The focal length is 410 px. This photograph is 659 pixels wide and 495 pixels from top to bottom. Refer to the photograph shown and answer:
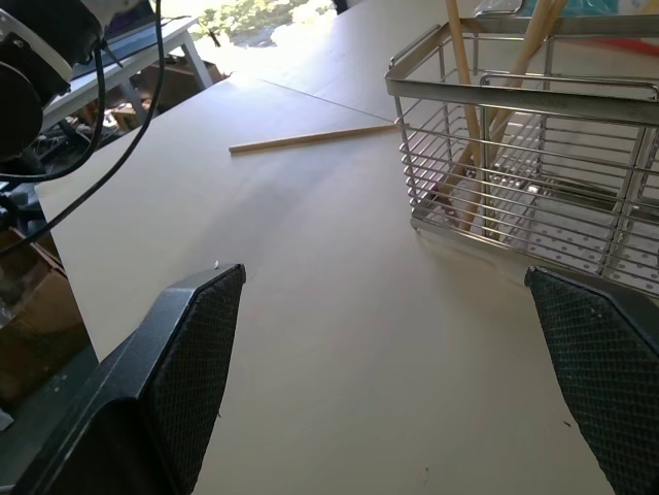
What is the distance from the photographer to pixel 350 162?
17.51 inches

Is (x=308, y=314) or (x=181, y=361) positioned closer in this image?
(x=181, y=361)

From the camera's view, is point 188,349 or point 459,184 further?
point 459,184

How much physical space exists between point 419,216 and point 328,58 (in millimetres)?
453

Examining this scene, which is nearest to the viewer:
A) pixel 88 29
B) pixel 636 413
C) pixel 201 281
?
pixel 636 413

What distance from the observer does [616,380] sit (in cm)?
6.8

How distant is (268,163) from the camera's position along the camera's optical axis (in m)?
0.49

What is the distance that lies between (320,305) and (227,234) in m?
0.15

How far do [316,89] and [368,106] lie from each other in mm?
123

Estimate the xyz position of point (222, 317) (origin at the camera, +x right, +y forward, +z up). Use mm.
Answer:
(-21, 85, -15)

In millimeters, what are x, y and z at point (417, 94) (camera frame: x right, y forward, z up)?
(53, 230, 87)

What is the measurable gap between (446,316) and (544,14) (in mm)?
198

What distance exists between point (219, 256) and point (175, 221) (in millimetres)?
101

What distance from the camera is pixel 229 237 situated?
0.41m

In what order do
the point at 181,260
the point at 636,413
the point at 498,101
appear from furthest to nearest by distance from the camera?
1. the point at 181,260
2. the point at 498,101
3. the point at 636,413

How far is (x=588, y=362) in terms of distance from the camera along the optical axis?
7.6 cm

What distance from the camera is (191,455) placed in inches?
2.65

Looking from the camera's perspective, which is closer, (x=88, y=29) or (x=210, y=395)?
(x=210, y=395)

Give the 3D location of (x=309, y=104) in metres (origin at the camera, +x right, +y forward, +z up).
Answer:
(-0.021, 0.574, 0.202)

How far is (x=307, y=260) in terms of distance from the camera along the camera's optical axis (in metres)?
0.36

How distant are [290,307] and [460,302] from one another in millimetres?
129

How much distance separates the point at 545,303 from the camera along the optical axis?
0.310 ft

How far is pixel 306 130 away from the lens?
522 millimetres
